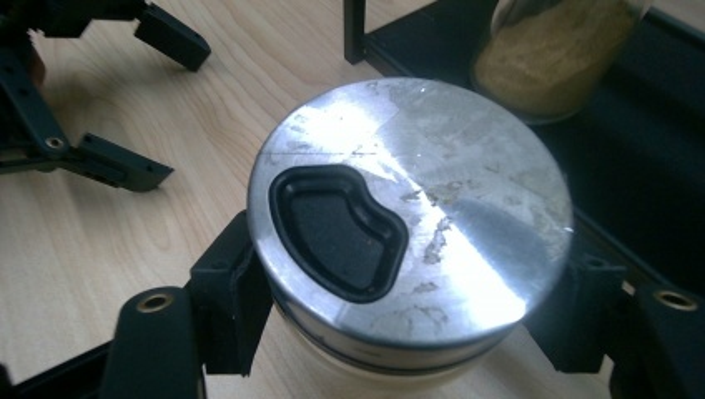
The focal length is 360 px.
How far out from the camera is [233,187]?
0.203 meters

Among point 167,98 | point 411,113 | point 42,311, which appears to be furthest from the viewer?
point 167,98

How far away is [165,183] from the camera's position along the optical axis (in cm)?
20.2

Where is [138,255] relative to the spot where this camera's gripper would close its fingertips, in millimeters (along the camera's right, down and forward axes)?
(-115, 21, 67)

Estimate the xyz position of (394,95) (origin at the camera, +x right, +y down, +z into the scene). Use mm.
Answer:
(10, -25, 87)

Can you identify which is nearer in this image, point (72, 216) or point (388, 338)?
point (388, 338)

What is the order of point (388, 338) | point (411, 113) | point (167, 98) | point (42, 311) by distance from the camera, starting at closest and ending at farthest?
1. point (388, 338)
2. point (411, 113)
3. point (42, 311)
4. point (167, 98)

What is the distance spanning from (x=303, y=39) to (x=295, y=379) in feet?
0.760

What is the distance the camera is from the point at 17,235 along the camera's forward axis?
18.3 centimetres

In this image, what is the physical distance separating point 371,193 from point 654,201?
0.200 m

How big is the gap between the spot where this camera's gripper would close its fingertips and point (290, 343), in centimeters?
8.8

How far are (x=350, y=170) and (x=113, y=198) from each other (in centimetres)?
17.8

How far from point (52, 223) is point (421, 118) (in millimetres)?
203

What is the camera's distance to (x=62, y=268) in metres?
0.174

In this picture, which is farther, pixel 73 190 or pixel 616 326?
pixel 73 190

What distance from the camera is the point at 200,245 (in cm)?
18.4

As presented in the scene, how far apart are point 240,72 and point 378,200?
0.711 feet

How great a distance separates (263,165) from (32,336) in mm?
161

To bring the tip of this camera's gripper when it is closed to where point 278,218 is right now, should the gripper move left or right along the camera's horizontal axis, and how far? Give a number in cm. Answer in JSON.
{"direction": "left", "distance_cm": 2.3}

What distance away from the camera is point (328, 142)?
8.0cm

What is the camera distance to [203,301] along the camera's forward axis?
0.071 metres

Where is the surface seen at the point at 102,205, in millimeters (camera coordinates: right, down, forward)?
(-135, 3, 194)

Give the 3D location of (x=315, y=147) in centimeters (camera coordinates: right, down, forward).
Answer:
(-0.8, -1.1, 7.9)

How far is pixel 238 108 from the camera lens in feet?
0.767

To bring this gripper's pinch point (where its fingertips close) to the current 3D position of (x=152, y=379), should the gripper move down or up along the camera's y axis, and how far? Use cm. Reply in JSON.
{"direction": "down", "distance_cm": 1.9}

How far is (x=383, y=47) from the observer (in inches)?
9.98
